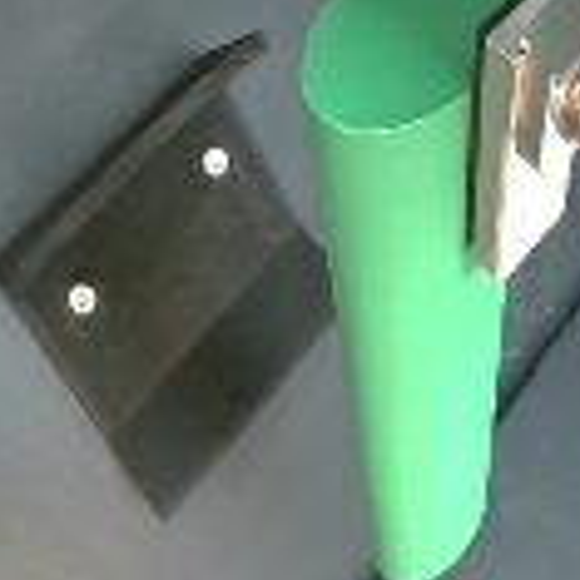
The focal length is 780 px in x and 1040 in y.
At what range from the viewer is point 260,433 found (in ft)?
1.32

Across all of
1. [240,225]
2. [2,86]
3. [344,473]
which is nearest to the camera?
[2,86]

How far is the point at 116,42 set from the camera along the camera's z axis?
36.1cm

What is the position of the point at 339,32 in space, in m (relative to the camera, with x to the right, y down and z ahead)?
(0.008, -0.032, 0.129)

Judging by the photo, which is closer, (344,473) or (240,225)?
(240,225)

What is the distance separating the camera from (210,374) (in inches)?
14.53

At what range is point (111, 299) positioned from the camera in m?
0.36

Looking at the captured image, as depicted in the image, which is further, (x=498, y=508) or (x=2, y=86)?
(x=498, y=508)

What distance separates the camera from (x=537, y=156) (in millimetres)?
110

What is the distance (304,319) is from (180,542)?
0.10 metres

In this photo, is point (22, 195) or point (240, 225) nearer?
point (22, 195)

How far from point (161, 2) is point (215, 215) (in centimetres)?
7.7

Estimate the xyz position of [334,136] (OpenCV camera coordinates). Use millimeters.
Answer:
(7, -18, 121)

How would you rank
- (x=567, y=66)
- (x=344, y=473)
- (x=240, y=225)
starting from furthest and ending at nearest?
(x=344, y=473) → (x=240, y=225) → (x=567, y=66)

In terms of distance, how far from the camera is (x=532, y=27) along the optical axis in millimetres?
107

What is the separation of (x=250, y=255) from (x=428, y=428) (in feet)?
0.73

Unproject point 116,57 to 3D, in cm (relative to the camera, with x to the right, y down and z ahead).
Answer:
(-7.6, -7.8, 36.1)

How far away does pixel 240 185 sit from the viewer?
0.38 meters

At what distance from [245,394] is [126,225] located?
7.8cm

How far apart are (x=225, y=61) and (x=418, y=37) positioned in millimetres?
199

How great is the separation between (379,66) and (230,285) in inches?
10.41

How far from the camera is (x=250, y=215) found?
38.4 centimetres

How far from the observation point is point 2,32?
0.34 meters
